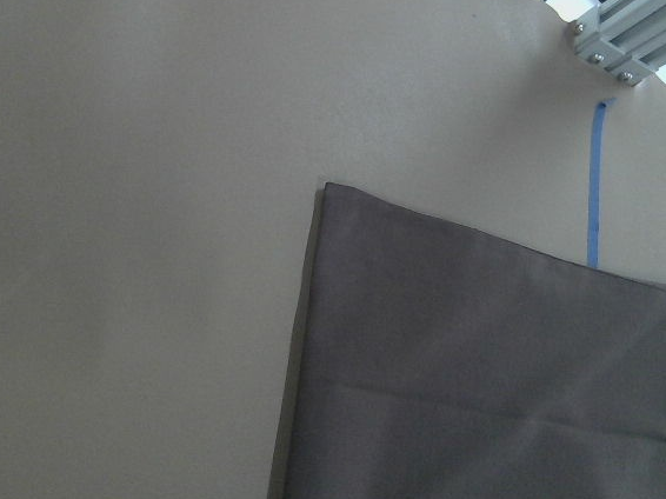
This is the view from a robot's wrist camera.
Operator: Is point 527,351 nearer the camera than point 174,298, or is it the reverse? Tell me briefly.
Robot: Point 174,298, by the look of it.
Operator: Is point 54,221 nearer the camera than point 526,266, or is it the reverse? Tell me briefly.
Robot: Point 54,221, by the look of it.
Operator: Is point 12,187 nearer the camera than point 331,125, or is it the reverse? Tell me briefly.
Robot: Point 12,187, by the look of it.
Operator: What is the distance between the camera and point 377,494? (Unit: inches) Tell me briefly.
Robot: Somewhere near 10.7 in.
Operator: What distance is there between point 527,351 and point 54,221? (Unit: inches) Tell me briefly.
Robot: The distance is about 10.6 in.
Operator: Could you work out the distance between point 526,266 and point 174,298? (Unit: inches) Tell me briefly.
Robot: Straight line: 8.7 in.
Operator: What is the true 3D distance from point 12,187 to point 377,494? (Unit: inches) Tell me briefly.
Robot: Roughly 8.7 in in a straight line.
